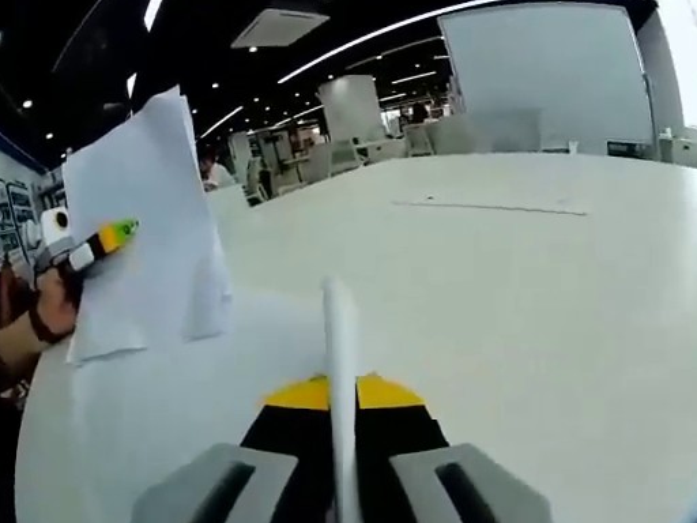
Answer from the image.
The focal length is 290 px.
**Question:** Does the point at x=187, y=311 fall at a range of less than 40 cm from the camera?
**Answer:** yes

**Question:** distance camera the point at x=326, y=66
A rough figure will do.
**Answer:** 414 cm

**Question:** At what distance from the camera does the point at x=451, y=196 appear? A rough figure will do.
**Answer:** 43 cm

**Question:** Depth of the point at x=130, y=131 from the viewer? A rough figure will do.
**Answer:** 25 cm

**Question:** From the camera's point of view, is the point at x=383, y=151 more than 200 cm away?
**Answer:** yes

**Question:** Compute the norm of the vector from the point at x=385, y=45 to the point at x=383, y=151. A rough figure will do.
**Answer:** 230 cm

